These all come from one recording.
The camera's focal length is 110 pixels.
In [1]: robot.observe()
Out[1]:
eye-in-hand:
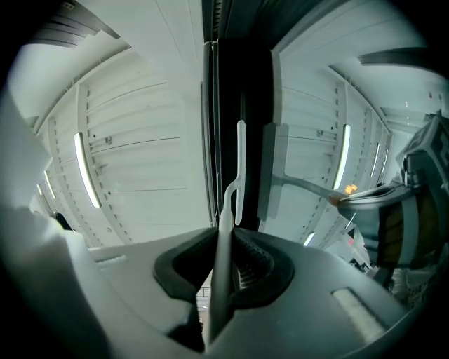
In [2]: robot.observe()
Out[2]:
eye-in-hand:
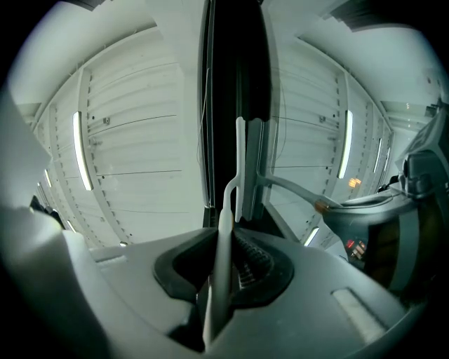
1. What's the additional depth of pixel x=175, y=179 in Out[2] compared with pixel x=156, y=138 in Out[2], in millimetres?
222 mm.
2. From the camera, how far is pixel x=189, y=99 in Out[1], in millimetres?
776 mm.
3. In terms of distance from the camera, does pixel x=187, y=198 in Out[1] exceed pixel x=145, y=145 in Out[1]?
Yes.
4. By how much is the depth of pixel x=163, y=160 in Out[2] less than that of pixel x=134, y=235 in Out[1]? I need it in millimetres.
460 mm.
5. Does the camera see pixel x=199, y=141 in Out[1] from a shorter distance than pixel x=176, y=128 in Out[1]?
Yes.
